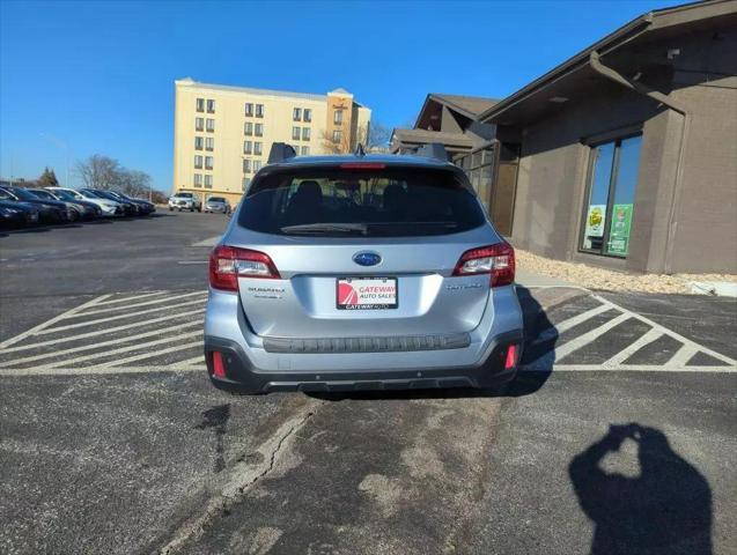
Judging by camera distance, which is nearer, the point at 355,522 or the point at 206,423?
the point at 355,522

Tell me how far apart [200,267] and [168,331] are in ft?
18.4

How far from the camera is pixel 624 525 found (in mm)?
2574

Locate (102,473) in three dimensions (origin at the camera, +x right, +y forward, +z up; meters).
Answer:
(-1.45, 2.99, -1.07)

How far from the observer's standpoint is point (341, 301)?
305 cm

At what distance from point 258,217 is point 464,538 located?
2.03 m

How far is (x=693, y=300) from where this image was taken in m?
8.49

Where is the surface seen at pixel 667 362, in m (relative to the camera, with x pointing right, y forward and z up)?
(2.86, 5.25, -0.81)

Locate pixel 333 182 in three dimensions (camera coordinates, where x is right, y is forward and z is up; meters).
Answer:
(-0.21, 3.39, 0.59)

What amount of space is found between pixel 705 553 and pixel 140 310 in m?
6.59

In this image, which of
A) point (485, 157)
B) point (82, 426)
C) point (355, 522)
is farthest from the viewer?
point (485, 157)

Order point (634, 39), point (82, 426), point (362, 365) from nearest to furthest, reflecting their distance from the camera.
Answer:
point (362, 365), point (82, 426), point (634, 39)

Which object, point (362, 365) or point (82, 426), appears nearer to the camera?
point (362, 365)

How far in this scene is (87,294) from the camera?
8.35 metres

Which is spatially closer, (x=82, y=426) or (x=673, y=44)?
(x=82, y=426)

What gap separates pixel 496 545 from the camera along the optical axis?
2.43 metres

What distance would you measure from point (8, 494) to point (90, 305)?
5.15 m

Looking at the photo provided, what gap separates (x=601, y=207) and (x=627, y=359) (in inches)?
314

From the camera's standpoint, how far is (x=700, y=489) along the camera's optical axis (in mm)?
2922

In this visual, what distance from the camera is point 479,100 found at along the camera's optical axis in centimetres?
2362

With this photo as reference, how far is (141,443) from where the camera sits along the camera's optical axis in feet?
11.0

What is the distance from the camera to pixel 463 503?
2.74m

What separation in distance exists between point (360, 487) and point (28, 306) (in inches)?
253
